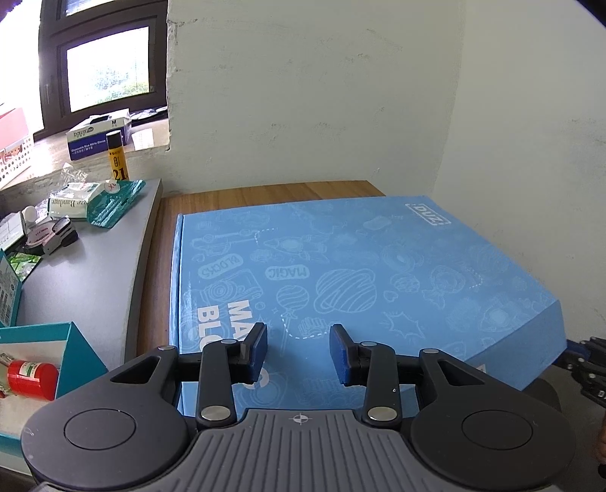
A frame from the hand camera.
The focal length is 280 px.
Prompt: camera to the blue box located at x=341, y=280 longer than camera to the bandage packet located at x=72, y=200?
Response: No

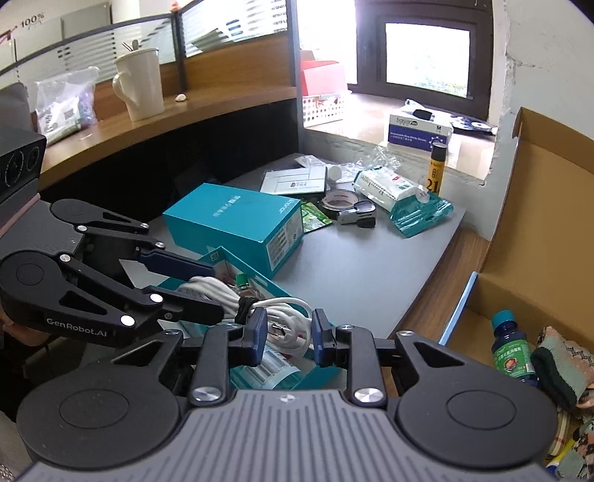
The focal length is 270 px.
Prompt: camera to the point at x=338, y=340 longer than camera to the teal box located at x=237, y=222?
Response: No

